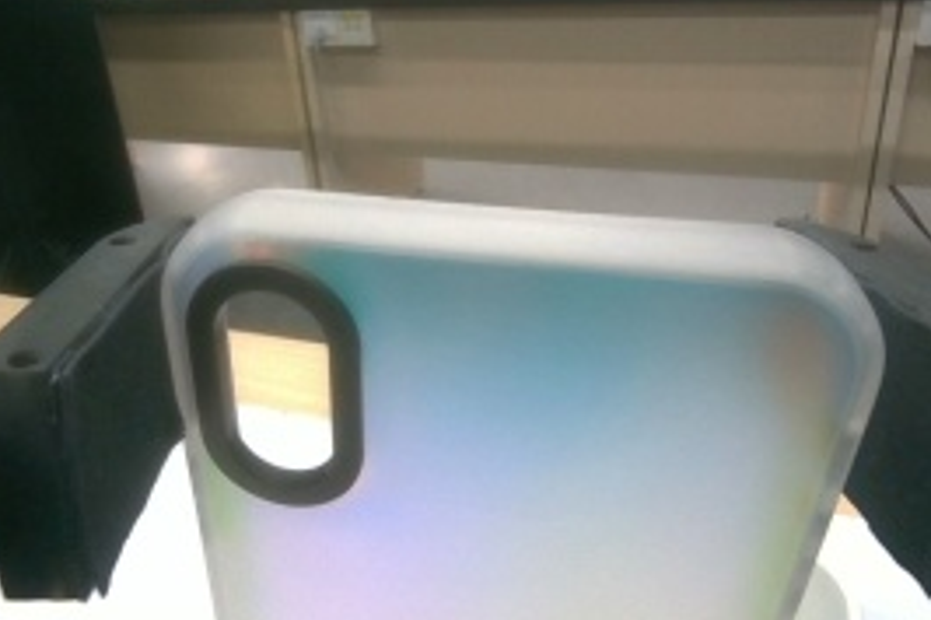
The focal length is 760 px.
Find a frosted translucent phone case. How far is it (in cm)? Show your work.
Pixel: (607, 387)
Edge pixels: (183, 409), (866, 409)
Size in pixels = 866 - 183 = 683 px
Physical size ≈ 7.1 cm
Depth = focal length · physical size / size in pixels = 760 · 7.1 / 683 = 7.9 cm
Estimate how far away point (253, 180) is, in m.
2.614
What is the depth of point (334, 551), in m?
0.090
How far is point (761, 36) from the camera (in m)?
1.388
